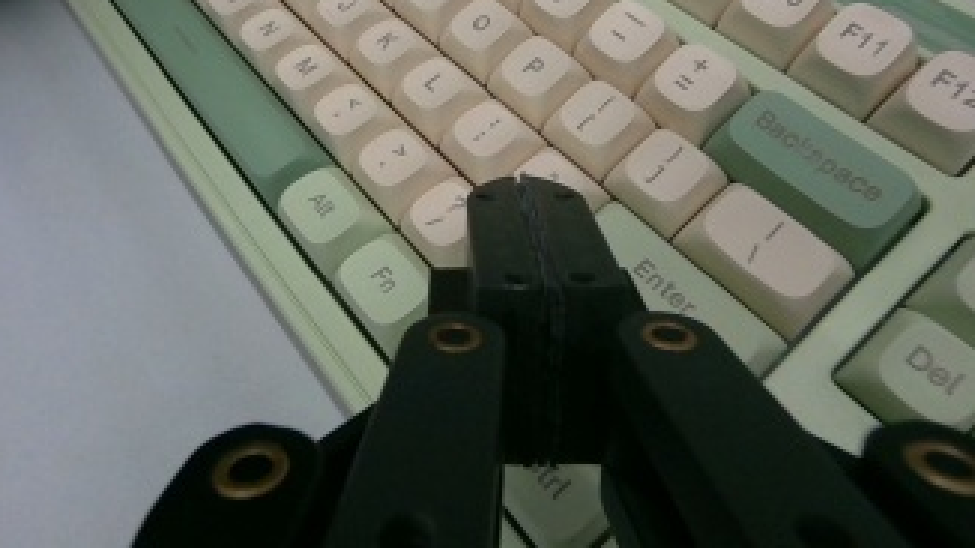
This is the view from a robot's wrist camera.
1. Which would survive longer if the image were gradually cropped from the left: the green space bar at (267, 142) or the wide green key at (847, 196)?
The wide green key.
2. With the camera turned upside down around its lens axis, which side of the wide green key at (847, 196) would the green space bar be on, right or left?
Right.
